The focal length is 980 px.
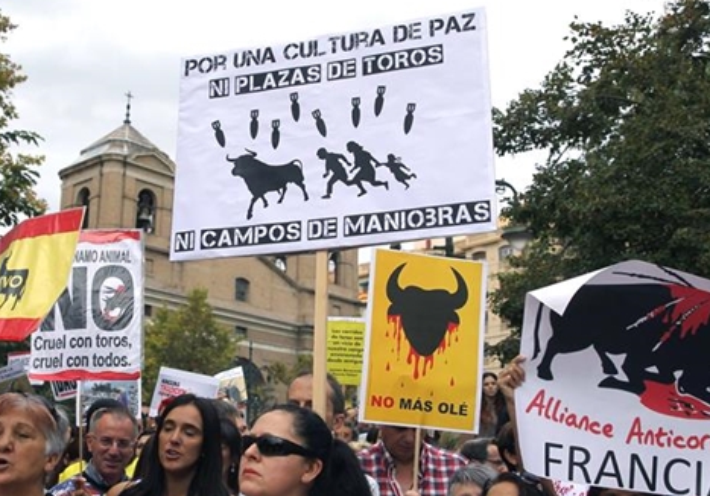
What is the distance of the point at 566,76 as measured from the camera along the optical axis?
21.0 metres

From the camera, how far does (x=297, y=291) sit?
76.7 m

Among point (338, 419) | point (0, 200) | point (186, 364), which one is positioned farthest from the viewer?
point (186, 364)

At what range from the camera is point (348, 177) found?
4917 mm

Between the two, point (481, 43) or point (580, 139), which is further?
point (580, 139)

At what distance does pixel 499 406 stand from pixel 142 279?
3.10 meters

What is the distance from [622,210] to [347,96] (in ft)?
43.8

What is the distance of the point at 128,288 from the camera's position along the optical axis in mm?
5700

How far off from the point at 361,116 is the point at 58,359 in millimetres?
2277

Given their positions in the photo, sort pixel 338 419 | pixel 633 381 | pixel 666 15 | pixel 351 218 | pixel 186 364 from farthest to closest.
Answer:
pixel 186 364
pixel 666 15
pixel 338 419
pixel 351 218
pixel 633 381

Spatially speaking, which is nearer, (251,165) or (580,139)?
(251,165)

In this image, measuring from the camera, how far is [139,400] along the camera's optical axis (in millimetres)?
8617

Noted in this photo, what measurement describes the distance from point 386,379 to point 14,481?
1.48 m

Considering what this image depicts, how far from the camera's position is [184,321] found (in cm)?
4880

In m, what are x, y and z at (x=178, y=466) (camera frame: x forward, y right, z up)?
(4.00, -0.73, -0.90)

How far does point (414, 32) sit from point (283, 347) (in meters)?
70.1

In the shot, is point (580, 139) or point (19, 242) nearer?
point (19, 242)

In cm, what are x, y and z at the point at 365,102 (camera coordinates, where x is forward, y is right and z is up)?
(508, 6, 75)

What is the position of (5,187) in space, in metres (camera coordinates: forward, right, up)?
(17.14, -6.15, 1.06)

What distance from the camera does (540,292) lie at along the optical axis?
3.39 metres

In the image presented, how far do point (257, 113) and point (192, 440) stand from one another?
1.97 meters

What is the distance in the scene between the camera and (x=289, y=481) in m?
3.32

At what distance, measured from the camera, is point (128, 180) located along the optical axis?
62.2 m
